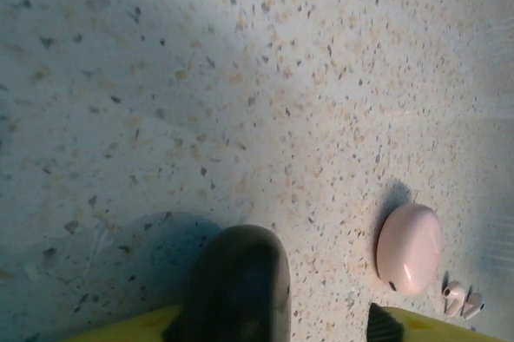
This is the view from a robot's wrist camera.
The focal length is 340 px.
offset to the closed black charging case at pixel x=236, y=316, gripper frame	1.0 cm to the left; 1.8 cm up; 1.5 cm back
